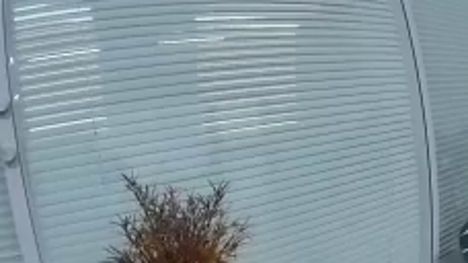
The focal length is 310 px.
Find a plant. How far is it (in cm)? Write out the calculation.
Location: (181, 233)
Edge pixels: (123, 238), (238, 248)
Apparent size = √((238 - 123)² + (248 - 238)²) = 115 px
Physical size ≈ 18.7 cm
Distance = focal length · physical size / apparent size = 310 · 18.7 / 115 = 50.4 cm
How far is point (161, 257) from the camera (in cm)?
47.8
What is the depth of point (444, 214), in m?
0.85
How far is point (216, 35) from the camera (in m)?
0.66
